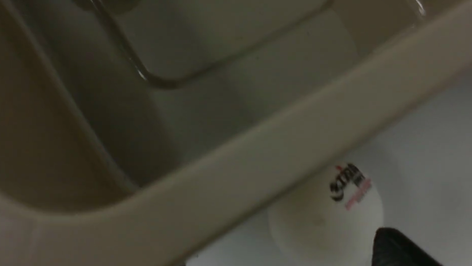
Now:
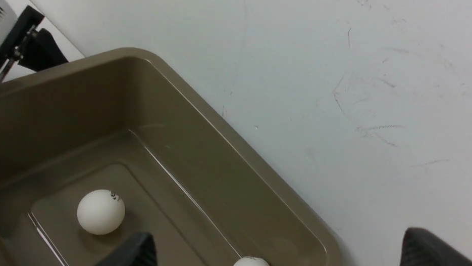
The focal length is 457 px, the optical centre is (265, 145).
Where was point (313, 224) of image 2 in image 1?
out of view
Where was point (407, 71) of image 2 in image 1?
out of view
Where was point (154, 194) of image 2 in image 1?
out of view
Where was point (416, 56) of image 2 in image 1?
out of view
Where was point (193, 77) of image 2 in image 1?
out of view
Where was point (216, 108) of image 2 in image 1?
out of view
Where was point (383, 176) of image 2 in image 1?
out of view
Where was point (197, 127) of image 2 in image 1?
out of view
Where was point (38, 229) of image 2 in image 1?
out of view
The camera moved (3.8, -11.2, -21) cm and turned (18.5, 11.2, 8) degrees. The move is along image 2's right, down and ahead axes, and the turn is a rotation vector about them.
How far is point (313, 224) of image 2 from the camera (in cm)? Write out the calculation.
In image 1: out of view, so can't triangulate
Depth ≈ 40.1 cm
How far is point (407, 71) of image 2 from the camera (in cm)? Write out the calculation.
In image 1: out of view, so can't triangulate
Depth ≈ 30.1 cm
